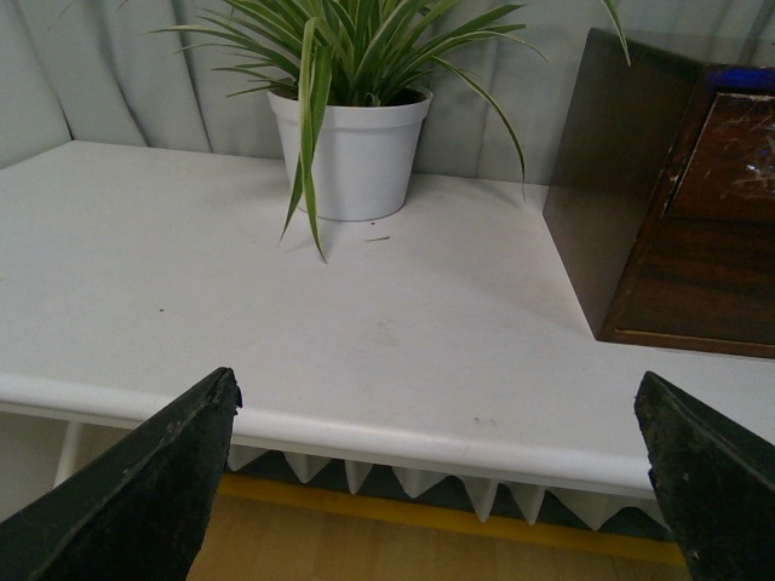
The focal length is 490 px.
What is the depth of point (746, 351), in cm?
38.1
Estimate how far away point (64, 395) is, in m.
0.331
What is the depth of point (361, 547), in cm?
108.1
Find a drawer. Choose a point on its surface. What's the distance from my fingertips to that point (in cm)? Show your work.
Where the fingertips would meet: at (436, 385), depth ≈ 10.2 cm
Drawer: at (728, 184), depth ≈ 31.2 cm
Ahead = object depth − fingertip depth = 31.2 − 10.2 = 21.0 cm
Right of the fingertips ≈ 21.2 cm
Down from the fingertips ≈ -9.2 cm
Distance = √(ahead² + right² + down²) = √(21.0² + 21.2² + (-9.2)²) = 31.2 cm
